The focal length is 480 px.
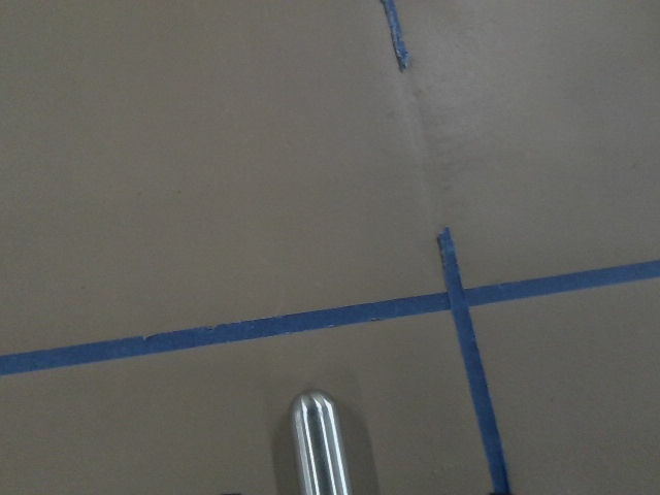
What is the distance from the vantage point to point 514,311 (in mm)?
267

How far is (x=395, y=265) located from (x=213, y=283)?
9.9cm

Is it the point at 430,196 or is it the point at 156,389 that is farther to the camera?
the point at 430,196

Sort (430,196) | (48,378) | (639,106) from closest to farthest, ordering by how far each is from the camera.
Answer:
1. (48,378)
2. (430,196)
3. (639,106)

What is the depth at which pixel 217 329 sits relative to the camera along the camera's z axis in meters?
0.250

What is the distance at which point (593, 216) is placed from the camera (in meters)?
0.288

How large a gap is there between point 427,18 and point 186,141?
0.177 metres

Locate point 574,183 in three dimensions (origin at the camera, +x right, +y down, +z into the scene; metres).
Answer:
(0.149, -0.041, 0.293)

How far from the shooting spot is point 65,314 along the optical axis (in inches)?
9.63

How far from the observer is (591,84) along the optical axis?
0.315m

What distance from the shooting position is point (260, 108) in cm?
28.6

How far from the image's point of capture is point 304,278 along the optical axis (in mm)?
261

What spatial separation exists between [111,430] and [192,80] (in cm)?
19.8

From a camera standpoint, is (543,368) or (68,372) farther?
(543,368)

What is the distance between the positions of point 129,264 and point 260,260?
6.9 cm

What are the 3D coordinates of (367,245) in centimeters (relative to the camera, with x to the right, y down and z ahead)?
(2.1, -0.2, 26.9)

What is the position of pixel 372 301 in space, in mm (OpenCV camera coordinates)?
(23, 28, 261)

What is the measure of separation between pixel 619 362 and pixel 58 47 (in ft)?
1.214

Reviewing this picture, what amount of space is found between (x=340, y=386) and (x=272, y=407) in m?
0.036

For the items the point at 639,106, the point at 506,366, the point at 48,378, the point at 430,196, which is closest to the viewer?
the point at 48,378

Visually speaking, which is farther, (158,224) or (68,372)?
(158,224)

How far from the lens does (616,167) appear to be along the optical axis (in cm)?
29.9

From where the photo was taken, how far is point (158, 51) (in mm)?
290
